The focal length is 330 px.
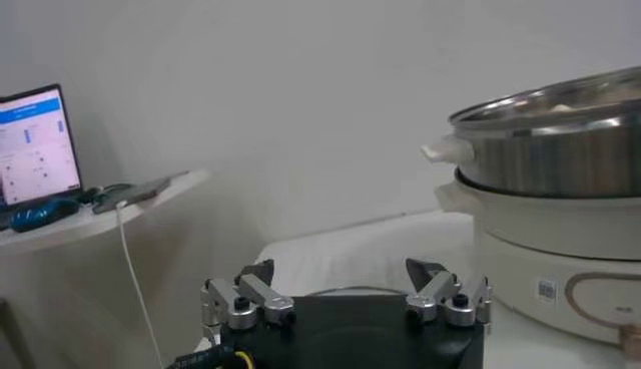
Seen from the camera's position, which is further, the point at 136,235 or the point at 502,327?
the point at 136,235

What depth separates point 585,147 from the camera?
249 mm

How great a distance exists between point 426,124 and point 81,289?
1005 millimetres

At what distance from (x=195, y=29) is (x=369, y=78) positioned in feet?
1.259

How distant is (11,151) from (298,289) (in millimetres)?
699

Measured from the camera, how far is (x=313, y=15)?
2.165 feet

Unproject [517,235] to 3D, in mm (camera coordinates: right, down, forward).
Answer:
(192, 47, 323)

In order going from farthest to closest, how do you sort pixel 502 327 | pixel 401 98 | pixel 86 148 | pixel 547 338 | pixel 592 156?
1. pixel 86 148
2. pixel 401 98
3. pixel 502 327
4. pixel 547 338
5. pixel 592 156

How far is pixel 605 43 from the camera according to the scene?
0.607 meters

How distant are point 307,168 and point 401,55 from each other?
0.305m

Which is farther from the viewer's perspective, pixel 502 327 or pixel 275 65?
pixel 275 65

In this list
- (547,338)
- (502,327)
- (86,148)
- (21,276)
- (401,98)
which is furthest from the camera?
(21,276)

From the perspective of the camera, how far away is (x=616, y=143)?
238 millimetres

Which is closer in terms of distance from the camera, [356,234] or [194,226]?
[356,234]

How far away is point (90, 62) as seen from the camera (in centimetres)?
74.5

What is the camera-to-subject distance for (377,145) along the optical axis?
27.96 inches

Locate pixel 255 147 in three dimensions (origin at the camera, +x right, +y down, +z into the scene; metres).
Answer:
(-0.153, -0.090, 0.745)

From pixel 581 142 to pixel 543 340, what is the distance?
0.651ft

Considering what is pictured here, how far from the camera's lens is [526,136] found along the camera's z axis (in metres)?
0.278

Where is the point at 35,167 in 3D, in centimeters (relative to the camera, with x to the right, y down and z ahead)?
(-62.3, -4.2, 70.3)

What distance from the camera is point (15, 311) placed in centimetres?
95.7

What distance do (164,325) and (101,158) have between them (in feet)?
1.547

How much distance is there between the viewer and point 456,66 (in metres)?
0.650
